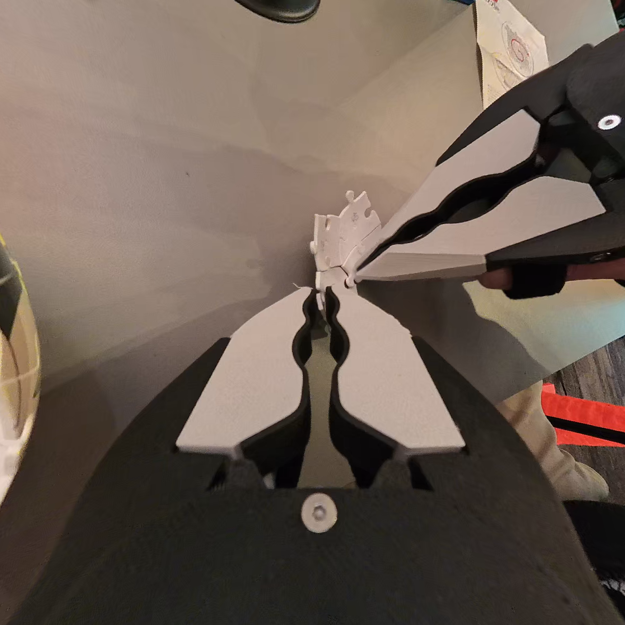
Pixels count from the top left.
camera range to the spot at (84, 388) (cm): 11.0
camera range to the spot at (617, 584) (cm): 14.5
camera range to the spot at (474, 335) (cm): 21.3
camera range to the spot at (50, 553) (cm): 9.9
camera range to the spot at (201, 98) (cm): 14.9
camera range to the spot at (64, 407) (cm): 10.7
